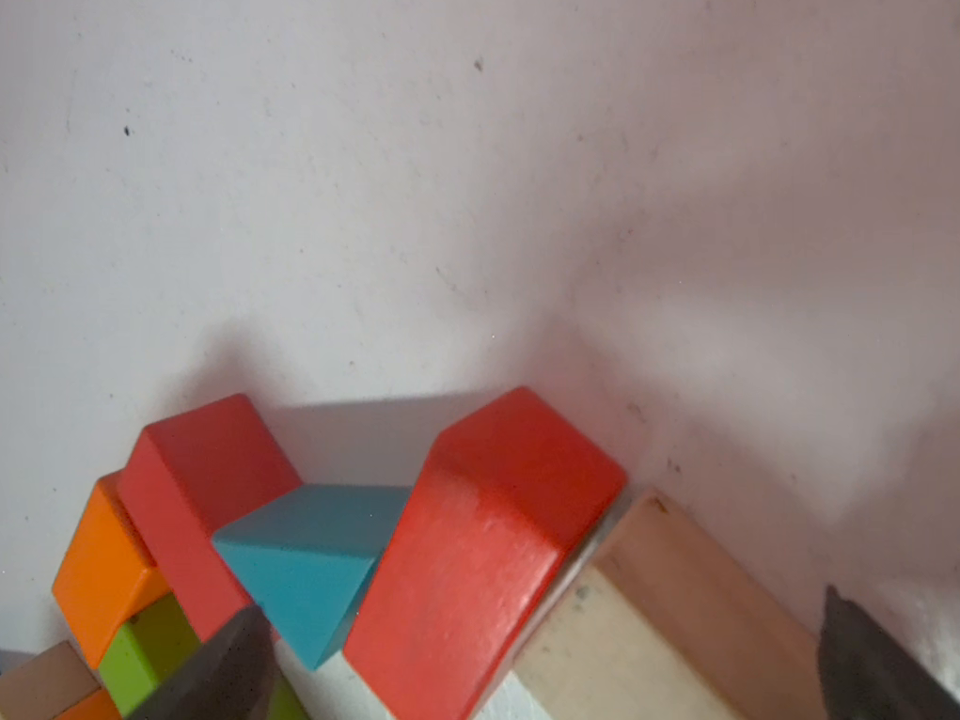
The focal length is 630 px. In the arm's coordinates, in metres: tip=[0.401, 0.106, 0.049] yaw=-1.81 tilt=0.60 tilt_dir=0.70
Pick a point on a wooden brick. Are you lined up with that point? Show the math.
Wooden brick: at (667, 655)
Going straight down, the gripper lands at: (594, 594)
Error right in the image ~ 0.013 m
Error up in the image ~ -0.006 m
Image right, in the arm's axes = (cos(yaw), sin(yaw)) = (cos(-1.81), sin(-1.81)) = (-0.237, -0.972)
Image up, in the arm's axes = (-sin(yaw), cos(yaw)) = (0.972, -0.237)
Move = error right * image right + error up * image up = 0.013 * (-0.237, -0.972) + (-0.006) * (0.972, -0.237) = (-0.009, -0.011) m
Target = tip + move = (0.401, 0.106) + (-0.009, -0.011) = (0.392, 0.095) m
Distance to move = sqrt((-0.009)**2 + (-0.011)**2) = 0.014 m
Lined up (within 0.02 m)? 0.014 < 0.02, so yes
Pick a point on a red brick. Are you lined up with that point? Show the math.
Red brick: at (491, 575)
Going straight down, the gripper lands at: (594, 594)
Error right in the image ~ -0.021 m
Error up in the image ~ -0.003 m
Image right, in the arm's axes = (cos(yaw), sin(yaw)) = (cos(-1.81), sin(-1.81)) = (-0.237, -0.972)
Image up, in the arm's axes = (-sin(yaw), cos(yaw)) = (0.972, -0.237)
Move = error right * image right + error up * image up = -0.021 * (-0.237, -0.972) + (-0.003) * (0.972, -0.237) = (0.002, 0.021) m
Target = tip + move = (0.401, 0.106) + (0.002, 0.021) = (0.403, 0.127) m
Distance to move = sqrt(0.002**2 + 0.021**2) = 0.021 m
Lined up (within 0.02 m)? 0.021 >= 0.02, so no
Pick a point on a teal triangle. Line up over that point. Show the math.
Teal triangle: at (305, 555)
Going straight down, the gripper lands at: (594, 594)
Error right in the image ~ -0.070 m
Error up in the image ~ -0.013 m (as if seen from straight overhead; perspective puts the point's pixel above the landing spot)
Image right, in the arm's axes = (cos(yaw), sin(yaw)) = (cos(-1.81), sin(-1.81)) = (-0.237, -0.972)
Image up, in the arm's axes = (-sin(yaw), cos(yaw)) = (0.972, -0.237)
Move = error right * image right + error up * image up = -0.070 * (-0.237, -0.972) + (-0.013) * (0.972, -0.237) = (0.004, 0.071) m
Target = tip + move = (0.401, 0.106) + (0.004, 0.071) = (0.405, 0.177) m
Distance to move = sqrt(0.004**2 + 0.071**2) = 0.071 m
Lined up before moving (within 0.02 m)? 0.071 >= 0.02, so no
